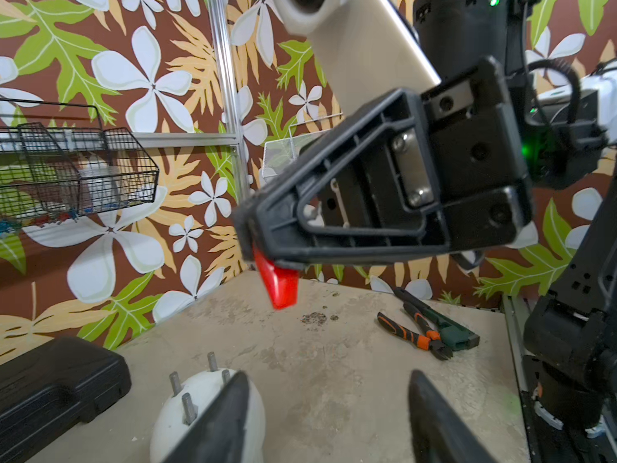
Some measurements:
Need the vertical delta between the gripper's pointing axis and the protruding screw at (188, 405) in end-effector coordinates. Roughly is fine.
7 inches down
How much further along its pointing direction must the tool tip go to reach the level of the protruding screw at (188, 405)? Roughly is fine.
4 inches
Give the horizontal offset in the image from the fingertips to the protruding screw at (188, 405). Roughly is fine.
5 inches to the left
